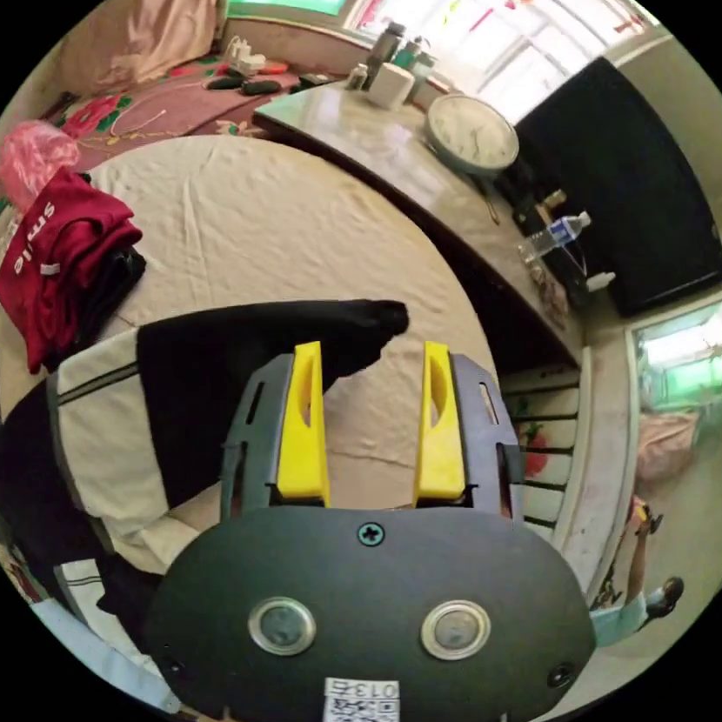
Could you estimate how far the spot at (x=537, y=329) is from the camera?
[a] 122.0 cm
[b] 56.9 cm
[c] 261.7 cm
[d] 26.5 cm
[b] 56.9 cm
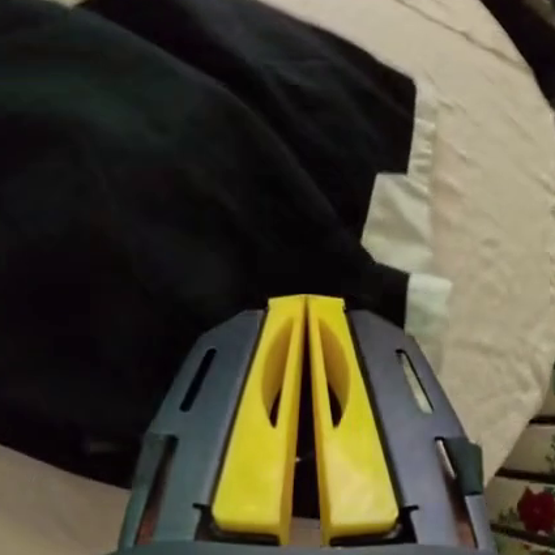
Could you estimate how far the spot at (x=397, y=101) is from the camera?
[a] 91.9 cm
[b] 170.3 cm
[c] 26.7 cm
[d] 49.6 cm
[c] 26.7 cm
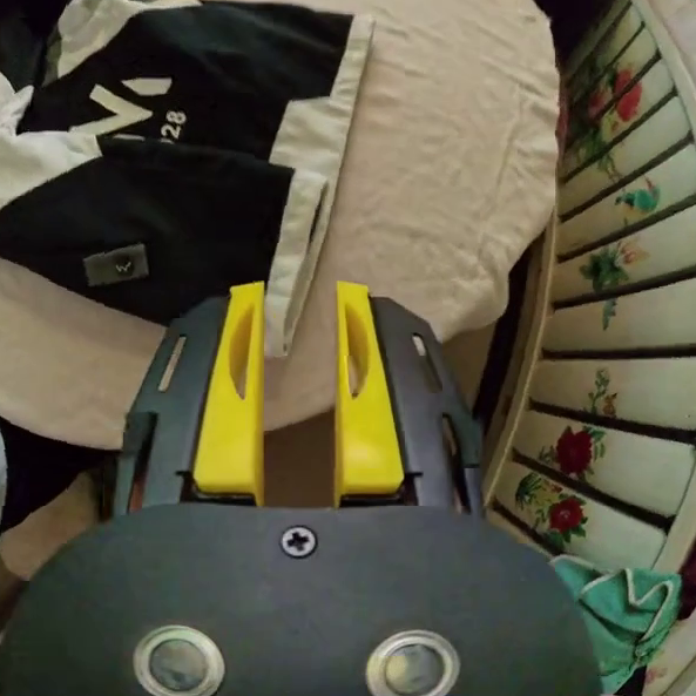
Could you estimate how far the spot at (x=487, y=393) is from the camera?
[a] 89.7 cm
[b] 144.7 cm
[c] 55.7 cm
[a] 89.7 cm
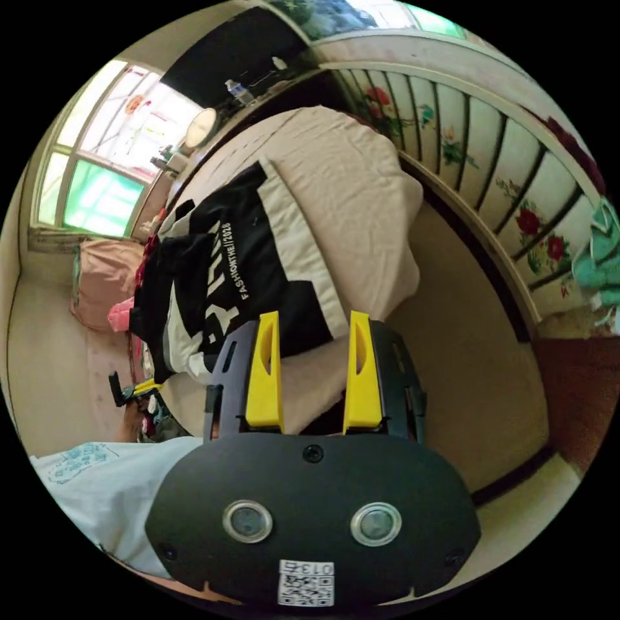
Could you estimate how far the spot at (x=214, y=188) is from the camera?
[a] 47.2 cm
[b] 81.2 cm
[a] 47.2 cm
